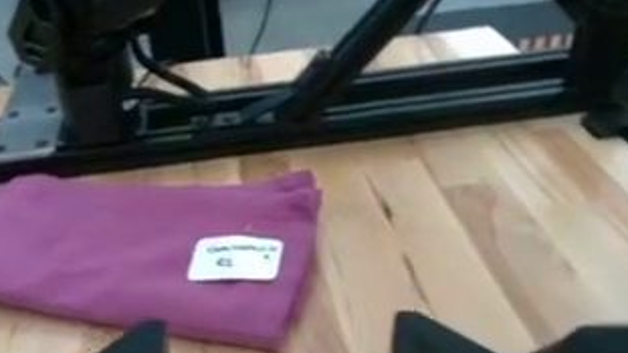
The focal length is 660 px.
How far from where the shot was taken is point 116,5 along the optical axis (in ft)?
1.305

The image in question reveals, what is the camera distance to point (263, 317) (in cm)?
32.2

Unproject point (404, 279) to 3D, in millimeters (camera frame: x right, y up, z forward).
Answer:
(48, -57, 365)

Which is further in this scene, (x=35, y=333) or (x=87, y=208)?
(x=87, y=208)

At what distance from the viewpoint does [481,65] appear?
550mm

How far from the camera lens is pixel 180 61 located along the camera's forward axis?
0.881 m

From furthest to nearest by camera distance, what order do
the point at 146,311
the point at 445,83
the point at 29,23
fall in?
the point at 445,83, the point at 29,23, the point at 146,311

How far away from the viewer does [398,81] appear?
529mm

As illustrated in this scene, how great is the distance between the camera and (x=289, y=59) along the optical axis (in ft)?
2.058

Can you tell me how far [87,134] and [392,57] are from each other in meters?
0.294

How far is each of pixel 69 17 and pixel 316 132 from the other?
0.188 meters

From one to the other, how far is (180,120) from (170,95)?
0.081ft

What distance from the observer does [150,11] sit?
0.421 m

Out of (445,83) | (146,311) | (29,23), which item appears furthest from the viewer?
(445,83)

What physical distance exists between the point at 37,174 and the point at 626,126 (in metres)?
0.418

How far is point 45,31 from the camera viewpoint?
1.315 ft

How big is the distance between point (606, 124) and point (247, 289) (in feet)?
1.001

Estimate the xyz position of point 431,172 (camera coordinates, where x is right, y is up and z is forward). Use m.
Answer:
(0.077, 0.002, 0.458)

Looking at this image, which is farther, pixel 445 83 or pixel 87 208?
pixel 445 83

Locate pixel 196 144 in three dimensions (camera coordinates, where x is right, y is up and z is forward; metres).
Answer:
(-0.085, 0.023, 0.468)

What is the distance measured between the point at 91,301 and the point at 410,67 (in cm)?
32.8

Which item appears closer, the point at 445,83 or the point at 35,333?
the point at 35,333

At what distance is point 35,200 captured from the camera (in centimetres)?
41.4
